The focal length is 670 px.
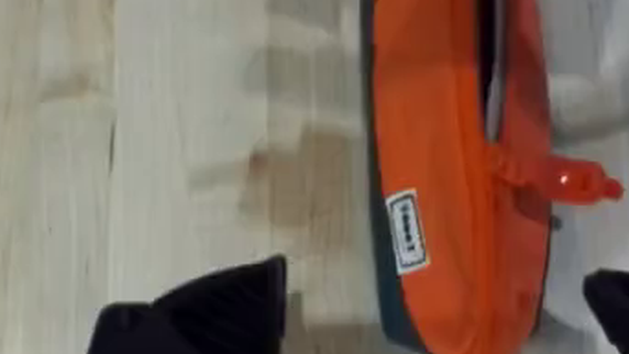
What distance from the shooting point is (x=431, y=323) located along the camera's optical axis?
29.8 centimetres

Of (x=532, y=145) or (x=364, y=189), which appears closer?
(x=532, y=145)

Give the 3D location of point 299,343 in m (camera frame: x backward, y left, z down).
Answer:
(-0.341, 0.008, 0.087)

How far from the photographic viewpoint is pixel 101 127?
387mm

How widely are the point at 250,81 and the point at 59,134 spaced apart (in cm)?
11.6

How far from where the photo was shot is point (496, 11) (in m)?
0.283

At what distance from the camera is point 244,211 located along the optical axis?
1.199 feet

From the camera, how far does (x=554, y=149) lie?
0.365 m

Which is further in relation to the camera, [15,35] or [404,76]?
[15,35]

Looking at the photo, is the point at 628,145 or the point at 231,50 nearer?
the point at 628,145

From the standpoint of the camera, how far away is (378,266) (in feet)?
1.150

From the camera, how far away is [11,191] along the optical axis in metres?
0.379

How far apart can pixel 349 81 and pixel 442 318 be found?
0.154m

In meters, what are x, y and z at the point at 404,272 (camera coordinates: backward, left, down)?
(-0.309, -0.042, 0.044)

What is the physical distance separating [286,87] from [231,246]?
0.319ft

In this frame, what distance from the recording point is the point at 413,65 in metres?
0.307

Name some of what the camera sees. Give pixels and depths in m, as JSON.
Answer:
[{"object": "bag", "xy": [468, 138], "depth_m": 0.264}, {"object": "small white label", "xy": [408, 228], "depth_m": 0.307}]

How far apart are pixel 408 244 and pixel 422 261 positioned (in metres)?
0.012
